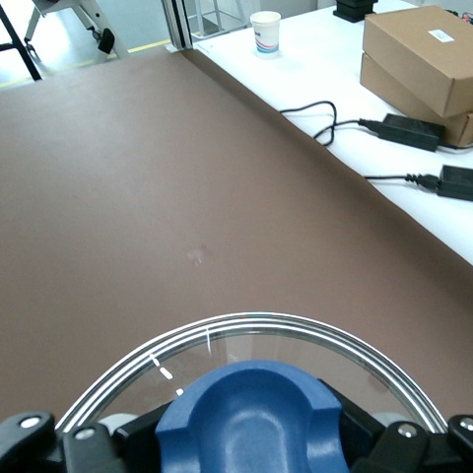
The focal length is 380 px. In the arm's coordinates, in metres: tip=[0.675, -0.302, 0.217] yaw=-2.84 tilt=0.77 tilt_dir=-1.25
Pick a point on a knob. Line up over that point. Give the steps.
Knob: pixel (252, 419)
Spot straight below the gripper: (287, 470)
Offset right in the image ≈ -0.001 m
Offset up in the image ≈ -0.023 m, ignoring height (the point only appears above the landing spot because of the viewpoint)
Image right, in the arm's axes = (cos(yaw), sin(yaw)) = (cos(-2.84), sin(-2.84)) = (-0.955, -0.297)
Image up, in the arm's axes = (-sin(yaw), cos(yaw)) = (0.297, -0.955)
Move = offset right × image right + offset up × image up = -0.001 × (-0.955, -0.297) + (-0.023) × (0.297, -0.955) = (-0.006, 0.022) m
Goal = tip + move = (0.675, -0.302) + (-0.006, 0.022) = (0.669, -0.280) m
Length of the move = √((-0.006)² + 0.022²) = 0.023 m
Lined up before the move (within 0.02 m)? 0.023 ≥ 0.02, so no
